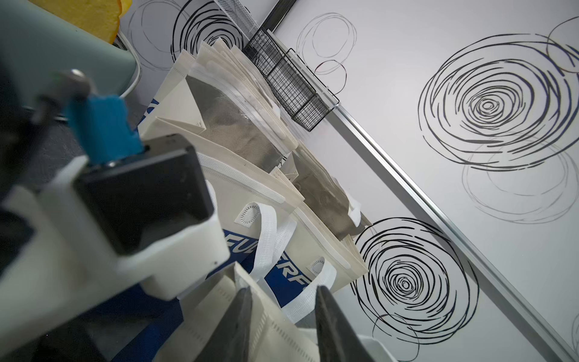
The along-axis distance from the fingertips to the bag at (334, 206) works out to 224 mm.
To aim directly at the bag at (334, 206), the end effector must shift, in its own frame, down.
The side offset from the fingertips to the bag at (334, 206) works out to 84 mm right.
